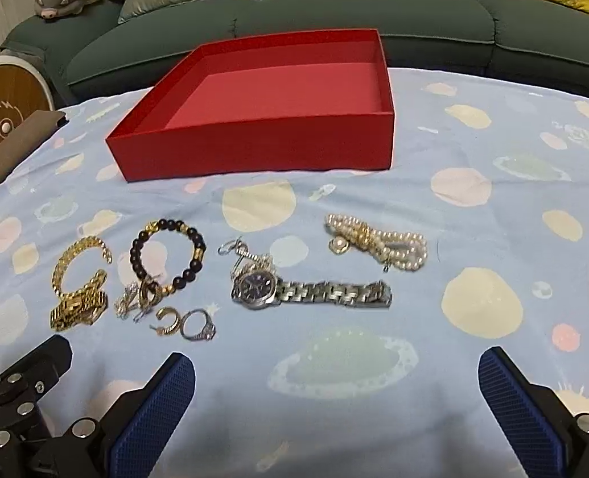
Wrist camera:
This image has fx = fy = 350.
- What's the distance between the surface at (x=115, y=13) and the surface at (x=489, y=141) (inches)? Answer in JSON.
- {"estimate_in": 61.7}
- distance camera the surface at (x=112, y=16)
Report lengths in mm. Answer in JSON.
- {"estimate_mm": 1125}
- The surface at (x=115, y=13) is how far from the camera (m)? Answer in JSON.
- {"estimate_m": 1.133}
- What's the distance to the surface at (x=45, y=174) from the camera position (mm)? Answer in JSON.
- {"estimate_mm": 358}
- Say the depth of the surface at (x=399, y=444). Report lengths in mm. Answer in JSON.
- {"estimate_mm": 133}
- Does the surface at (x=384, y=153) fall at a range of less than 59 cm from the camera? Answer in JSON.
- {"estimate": true}
